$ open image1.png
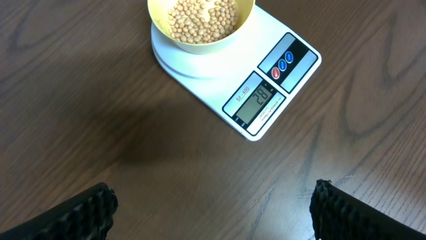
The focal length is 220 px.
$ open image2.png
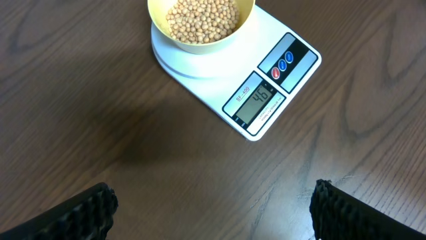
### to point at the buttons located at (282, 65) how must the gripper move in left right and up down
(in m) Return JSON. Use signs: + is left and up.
{"left_m": -0.091, "up_m": 0.012}

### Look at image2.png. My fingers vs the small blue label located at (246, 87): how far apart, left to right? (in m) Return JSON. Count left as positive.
{"left_m": -0.041}

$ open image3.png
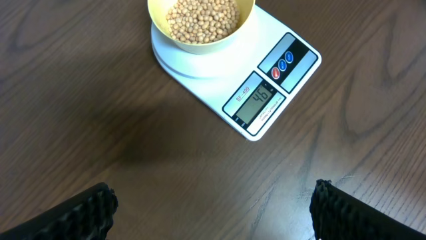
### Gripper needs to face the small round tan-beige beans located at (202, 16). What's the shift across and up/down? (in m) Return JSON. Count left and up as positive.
{"left_m": 0.014, "up_m": 0.070}

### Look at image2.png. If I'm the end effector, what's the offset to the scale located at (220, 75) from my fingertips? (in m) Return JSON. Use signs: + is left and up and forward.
{"left_m": -0.008, "up_m": 0.003, "forward_m": 0.198}

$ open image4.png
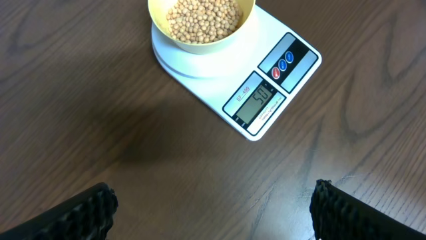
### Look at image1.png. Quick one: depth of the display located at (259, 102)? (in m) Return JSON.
{"result_m": 0.276}

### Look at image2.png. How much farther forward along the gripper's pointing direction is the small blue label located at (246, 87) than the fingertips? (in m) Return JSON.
{"result_m": 0.198}

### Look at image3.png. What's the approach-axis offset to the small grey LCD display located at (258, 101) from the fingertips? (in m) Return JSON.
{"result_m": 0.189}

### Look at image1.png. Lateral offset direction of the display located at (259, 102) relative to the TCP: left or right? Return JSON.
{"result": "right"}

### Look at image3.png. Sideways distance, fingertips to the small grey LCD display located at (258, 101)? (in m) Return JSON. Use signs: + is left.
{"left_m": -0.057}

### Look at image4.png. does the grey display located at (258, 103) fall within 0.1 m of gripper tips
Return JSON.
{"result": false}

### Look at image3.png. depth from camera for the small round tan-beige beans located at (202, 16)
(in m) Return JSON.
{"result_m": 0.267}

